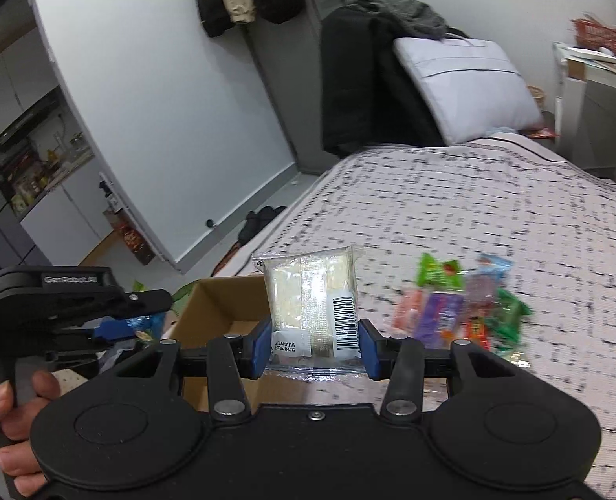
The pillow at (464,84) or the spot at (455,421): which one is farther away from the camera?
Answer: The pillow at (464,84).
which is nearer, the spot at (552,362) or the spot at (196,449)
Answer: The spot at (196,449).
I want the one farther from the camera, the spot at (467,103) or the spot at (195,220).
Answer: The spot at (195,220).
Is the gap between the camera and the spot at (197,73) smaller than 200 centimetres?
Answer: Yes.
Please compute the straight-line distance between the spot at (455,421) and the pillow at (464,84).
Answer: 67.4 centimetres.
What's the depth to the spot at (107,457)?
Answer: 3.3 centimetres.
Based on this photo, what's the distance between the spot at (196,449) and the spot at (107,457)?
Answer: 1.8 centimetres.
